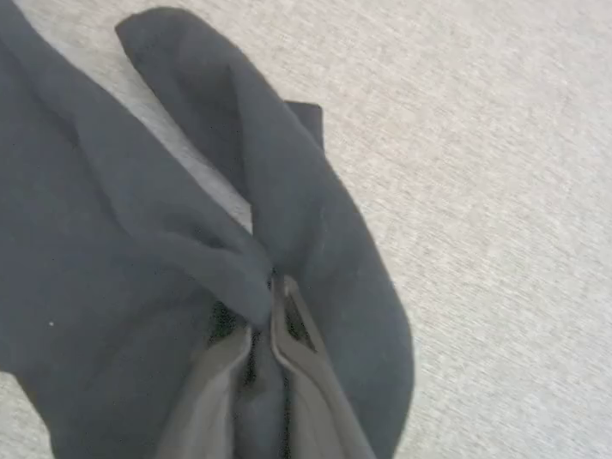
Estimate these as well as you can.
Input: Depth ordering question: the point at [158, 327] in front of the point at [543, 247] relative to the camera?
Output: yep
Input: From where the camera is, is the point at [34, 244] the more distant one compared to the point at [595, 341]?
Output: nope
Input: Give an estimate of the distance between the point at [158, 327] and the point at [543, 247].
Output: Looks like 167 millimeters.
